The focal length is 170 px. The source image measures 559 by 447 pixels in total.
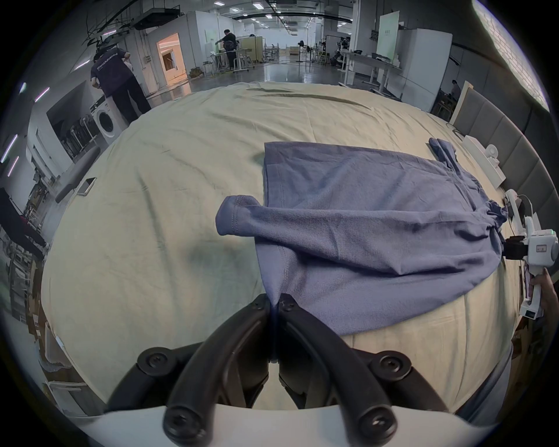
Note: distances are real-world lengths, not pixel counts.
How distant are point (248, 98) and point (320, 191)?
0.476 meters

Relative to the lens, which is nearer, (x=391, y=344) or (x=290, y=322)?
(x=290, y=322)

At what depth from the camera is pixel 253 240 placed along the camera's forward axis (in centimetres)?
18.5

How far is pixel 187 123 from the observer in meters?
0.371

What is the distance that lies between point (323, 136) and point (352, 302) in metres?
0.298

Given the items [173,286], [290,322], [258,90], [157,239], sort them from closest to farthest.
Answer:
[290,322], [173,286], [157,239], [258,90]

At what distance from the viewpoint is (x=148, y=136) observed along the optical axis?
1.213 ft

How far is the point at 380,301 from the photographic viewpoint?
0.463 feet

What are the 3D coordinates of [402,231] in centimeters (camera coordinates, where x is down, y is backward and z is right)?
(0.9, -17.0, 15.4)

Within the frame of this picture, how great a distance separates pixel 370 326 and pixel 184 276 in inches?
8.17

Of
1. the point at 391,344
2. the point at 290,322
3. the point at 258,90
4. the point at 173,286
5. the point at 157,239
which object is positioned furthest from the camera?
the point at 258,90

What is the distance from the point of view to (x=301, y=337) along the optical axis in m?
0.063

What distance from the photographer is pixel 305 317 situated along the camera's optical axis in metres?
0.075

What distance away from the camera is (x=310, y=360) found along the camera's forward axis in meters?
0.054

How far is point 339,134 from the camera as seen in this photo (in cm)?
30.4

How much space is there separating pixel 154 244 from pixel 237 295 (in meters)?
0.139

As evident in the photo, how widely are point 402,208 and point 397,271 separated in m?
0.096

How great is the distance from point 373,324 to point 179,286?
0.698 feet

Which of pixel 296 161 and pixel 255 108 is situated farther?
pixel 255 108

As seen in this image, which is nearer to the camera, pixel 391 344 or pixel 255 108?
pixel 391 344

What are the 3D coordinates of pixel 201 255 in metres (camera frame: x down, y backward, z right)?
(0.036, -0.176, -0.091)

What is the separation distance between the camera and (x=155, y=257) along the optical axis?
17.5cm

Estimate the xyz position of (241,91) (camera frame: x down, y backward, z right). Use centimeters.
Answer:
(-53.3, -51.5, -15.4)
